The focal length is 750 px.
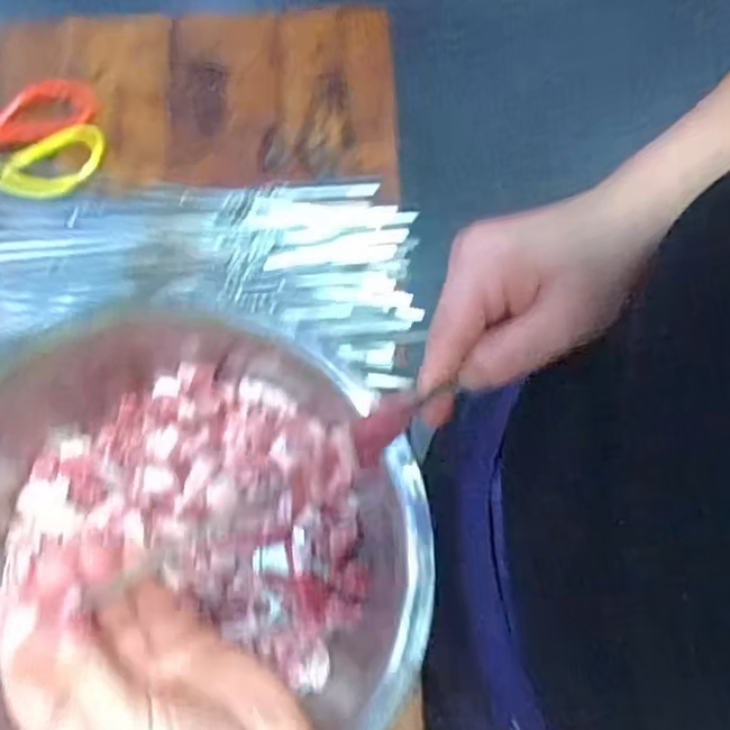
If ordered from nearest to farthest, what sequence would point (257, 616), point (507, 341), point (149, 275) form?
point (507, 341), point (257, 616), point (149, 275)

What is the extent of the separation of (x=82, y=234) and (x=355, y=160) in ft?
0.764

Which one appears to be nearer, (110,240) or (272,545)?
(272,545)

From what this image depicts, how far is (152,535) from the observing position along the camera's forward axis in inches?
20.85

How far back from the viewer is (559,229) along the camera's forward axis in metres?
0.340

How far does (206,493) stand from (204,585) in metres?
0.066

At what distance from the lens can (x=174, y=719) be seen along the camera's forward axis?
0.874ft

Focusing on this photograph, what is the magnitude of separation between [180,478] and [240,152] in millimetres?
288

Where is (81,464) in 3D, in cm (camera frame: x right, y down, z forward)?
(-21.0, 7.3, 54.2)

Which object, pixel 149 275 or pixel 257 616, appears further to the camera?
pixel 149 275

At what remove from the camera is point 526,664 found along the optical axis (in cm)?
40.6

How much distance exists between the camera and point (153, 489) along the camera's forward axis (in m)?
0.534

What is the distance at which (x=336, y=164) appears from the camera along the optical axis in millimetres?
633

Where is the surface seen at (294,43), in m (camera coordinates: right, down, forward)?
(-0.063, -0.286, 0.675)

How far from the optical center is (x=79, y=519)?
52.6cm

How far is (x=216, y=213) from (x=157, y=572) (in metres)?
0.287

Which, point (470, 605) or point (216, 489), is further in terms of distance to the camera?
point (216, 489)

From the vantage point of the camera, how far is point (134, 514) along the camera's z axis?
20.83 inches

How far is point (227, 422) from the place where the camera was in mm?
536

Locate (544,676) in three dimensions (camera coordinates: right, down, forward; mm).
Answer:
(97, 169, 402)

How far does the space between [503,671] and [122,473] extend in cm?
29.6

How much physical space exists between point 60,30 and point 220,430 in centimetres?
36.9

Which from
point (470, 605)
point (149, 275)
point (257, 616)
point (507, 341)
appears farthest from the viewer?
point (149, 275)
